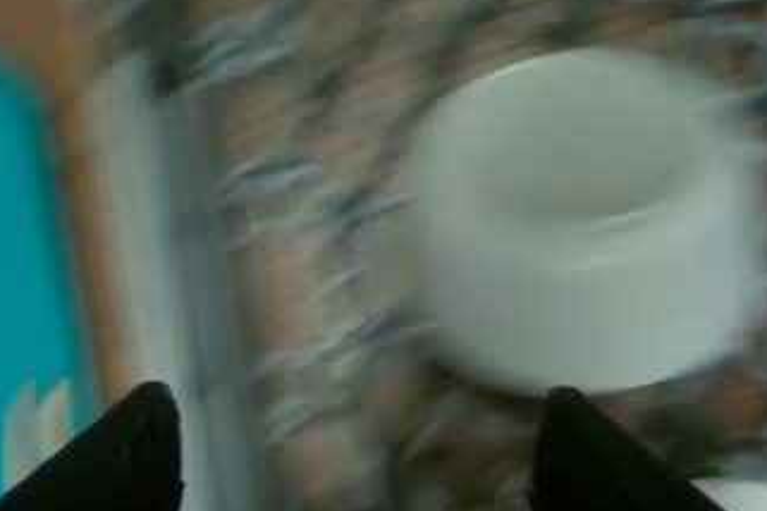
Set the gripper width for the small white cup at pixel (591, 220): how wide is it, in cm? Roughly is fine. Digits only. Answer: 10
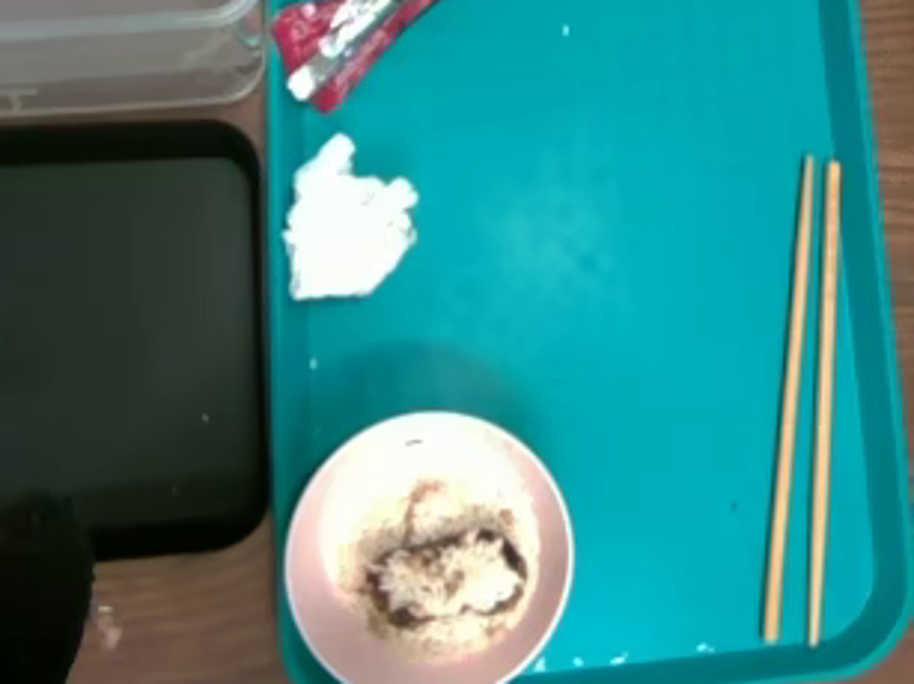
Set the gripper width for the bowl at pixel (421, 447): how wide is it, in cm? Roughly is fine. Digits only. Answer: 12
